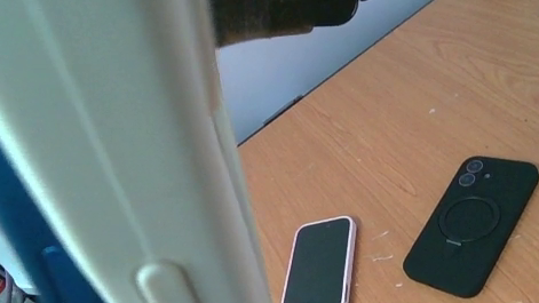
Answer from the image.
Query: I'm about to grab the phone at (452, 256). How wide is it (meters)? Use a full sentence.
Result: The span of the phone at (452, 256) from edge to edge is 0.075 meters.
